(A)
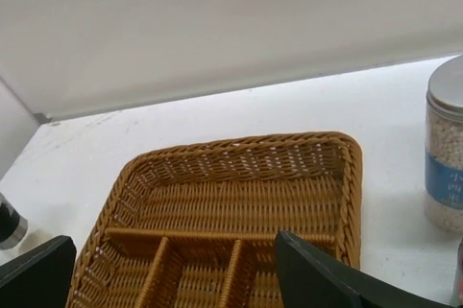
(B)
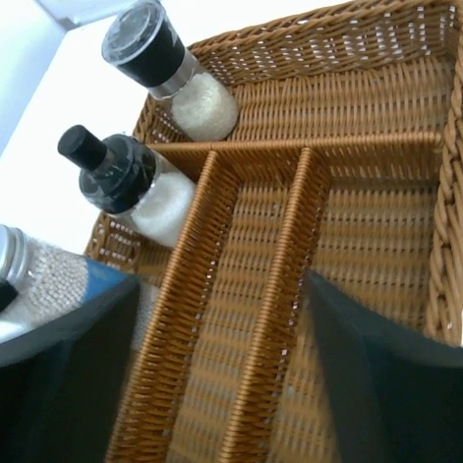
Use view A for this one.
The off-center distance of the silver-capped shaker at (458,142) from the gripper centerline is 7.6 in to the right.
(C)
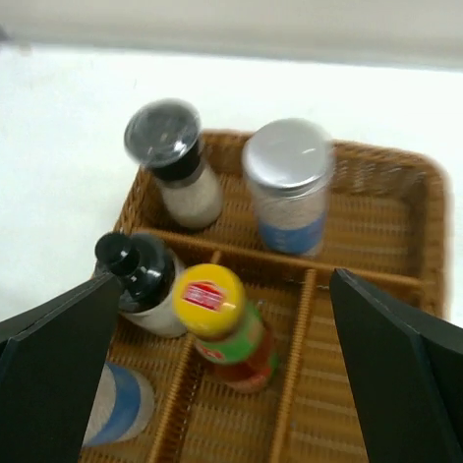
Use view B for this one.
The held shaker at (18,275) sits 5.6 in from the gripper's fingertips.
